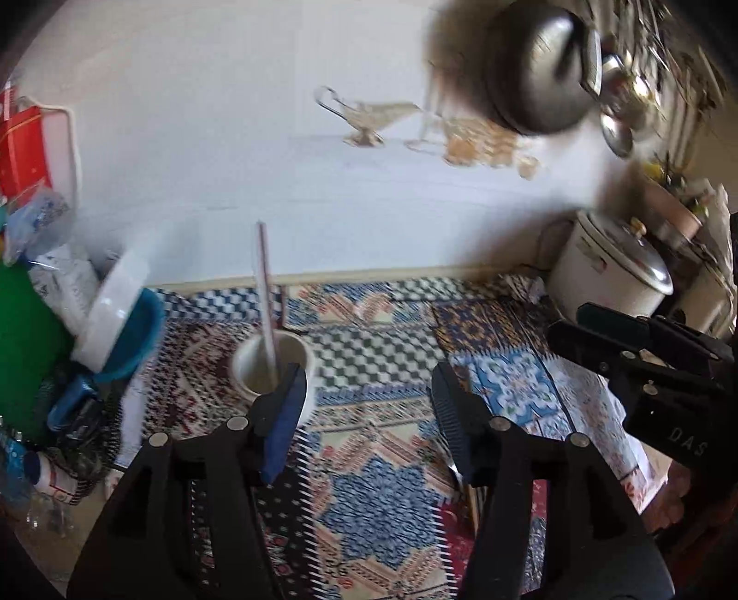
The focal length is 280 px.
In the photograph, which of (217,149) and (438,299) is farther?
(438,299)

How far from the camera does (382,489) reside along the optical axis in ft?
0.870

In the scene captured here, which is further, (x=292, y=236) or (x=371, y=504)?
(x=292, y=236)

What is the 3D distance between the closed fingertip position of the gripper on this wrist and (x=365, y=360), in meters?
0.267

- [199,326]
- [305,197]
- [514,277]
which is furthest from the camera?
[514,277]

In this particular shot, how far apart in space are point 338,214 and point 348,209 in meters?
0.016

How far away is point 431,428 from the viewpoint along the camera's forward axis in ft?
1.075

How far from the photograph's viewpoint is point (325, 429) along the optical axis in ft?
1.032

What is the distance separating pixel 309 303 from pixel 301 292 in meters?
0.022

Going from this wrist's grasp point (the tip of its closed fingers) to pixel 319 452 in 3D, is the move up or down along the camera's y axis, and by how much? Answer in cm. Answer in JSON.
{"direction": "down", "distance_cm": 14.5}

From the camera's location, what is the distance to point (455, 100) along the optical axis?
302 millimetres

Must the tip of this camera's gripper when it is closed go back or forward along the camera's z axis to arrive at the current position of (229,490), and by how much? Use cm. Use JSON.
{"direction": "back", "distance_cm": 8.1}

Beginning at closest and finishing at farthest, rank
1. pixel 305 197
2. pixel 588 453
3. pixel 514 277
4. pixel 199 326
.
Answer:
pixel 588 453 → pixel 305 197 → pixel 199 326 → pixel 514 277

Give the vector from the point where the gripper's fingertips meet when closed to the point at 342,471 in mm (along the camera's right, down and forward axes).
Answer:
(-31, 162, 147)

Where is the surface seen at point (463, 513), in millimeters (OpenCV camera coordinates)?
(108, 248, 244)

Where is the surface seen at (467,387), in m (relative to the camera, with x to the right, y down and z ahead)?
(0.140, 0.128, 0.374)

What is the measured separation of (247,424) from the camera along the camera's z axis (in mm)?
75

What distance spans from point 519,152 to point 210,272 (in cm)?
53.9

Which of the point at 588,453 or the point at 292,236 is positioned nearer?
the point at 588,453

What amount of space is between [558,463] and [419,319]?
1.336 feet

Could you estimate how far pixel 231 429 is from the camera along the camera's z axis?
7.2 cm

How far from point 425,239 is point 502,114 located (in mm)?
241

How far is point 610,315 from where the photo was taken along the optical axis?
0.415 ft

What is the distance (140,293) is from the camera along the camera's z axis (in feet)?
1.173

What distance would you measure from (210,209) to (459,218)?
386mm

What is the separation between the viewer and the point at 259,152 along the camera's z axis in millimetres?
307

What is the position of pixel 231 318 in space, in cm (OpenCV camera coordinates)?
(-22.4, 3.4, 42.0)
